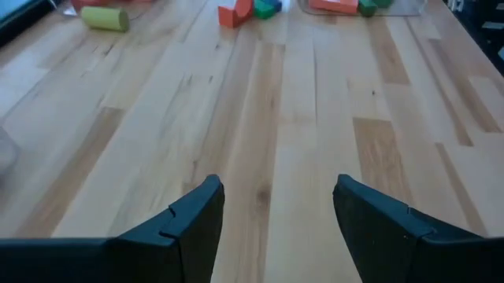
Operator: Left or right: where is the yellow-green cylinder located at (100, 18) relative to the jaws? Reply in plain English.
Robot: Left for the yellow-green cylinder located at (100, 18).
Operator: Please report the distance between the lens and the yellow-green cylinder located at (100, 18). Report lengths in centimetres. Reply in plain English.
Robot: It's roughly 38.6 cm from the lens.
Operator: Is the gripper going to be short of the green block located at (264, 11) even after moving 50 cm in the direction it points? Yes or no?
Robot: No.
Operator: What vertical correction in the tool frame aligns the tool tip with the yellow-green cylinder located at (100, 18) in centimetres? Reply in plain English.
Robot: Jog 10.5 cm up.
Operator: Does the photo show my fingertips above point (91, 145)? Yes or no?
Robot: No.
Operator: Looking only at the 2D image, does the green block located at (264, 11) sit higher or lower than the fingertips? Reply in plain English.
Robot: In the 2D image, the green block located at (264, 11) appears higher than the fingertips.
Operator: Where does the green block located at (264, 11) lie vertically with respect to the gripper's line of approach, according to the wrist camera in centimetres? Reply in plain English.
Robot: Move 12.1 cm up.
